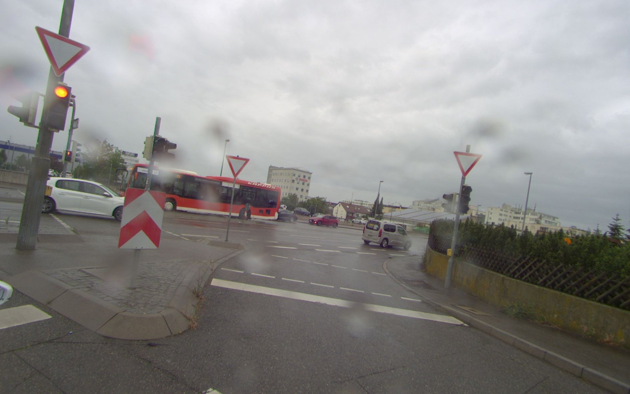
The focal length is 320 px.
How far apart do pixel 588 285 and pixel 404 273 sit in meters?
6.21

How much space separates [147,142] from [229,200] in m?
17.5

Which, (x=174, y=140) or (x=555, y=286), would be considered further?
(x=555, y=286)

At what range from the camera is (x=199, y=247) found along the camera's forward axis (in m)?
10.1

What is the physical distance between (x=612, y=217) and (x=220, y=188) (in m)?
37.8

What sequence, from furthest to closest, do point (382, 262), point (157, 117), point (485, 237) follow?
point (382, 262)
point (485, 237)
point (157, 117)

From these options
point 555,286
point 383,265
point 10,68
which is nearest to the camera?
point 10,68

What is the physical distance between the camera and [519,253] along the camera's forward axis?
775cm

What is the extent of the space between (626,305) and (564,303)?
1001 mm

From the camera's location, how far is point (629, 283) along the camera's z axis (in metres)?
5.73

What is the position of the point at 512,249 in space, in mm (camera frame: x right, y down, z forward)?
(5024, 1074, 8285)

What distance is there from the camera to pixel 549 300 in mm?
6828

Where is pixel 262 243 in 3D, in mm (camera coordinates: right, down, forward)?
(-2360, 1553, 14037)

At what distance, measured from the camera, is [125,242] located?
28.6 ft

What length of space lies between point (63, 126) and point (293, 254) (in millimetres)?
7995

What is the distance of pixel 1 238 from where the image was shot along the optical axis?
21.5 ft

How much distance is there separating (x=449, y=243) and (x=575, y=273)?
4.93m

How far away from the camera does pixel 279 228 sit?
81.2 feet

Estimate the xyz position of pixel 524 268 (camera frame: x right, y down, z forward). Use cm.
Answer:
(496, 144, 773)

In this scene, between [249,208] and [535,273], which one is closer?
[535,273]

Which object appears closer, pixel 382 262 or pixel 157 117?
pixel 157 117

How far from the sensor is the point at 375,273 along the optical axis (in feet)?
36.1

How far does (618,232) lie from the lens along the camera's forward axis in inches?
1254
